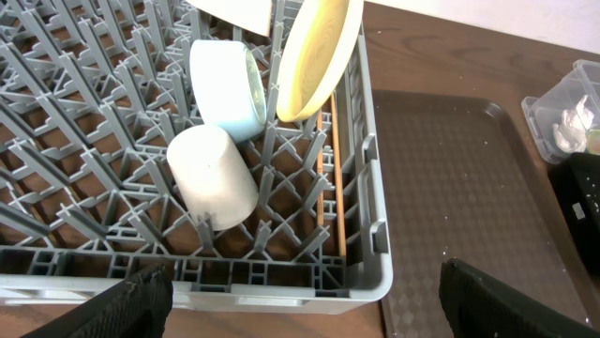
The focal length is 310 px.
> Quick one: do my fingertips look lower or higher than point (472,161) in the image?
lower
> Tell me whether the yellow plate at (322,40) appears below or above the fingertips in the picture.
above
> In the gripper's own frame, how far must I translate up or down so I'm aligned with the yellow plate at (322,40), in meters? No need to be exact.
up by 0.05 meters
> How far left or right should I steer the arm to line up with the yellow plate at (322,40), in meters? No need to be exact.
right by 0.02 meters
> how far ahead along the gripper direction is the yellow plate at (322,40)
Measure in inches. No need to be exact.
13 inches
